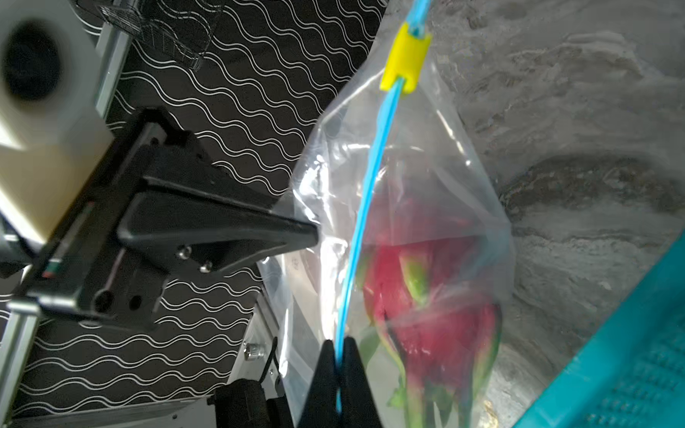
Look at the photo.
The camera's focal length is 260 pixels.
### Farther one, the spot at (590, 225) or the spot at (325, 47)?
the spot at (325, 47)

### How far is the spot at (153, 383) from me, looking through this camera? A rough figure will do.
554 mm

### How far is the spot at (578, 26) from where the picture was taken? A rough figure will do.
261 mm

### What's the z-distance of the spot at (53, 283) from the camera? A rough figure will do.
91 mm

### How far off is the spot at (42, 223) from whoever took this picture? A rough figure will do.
96 mm

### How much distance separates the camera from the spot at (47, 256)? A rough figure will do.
96 mm

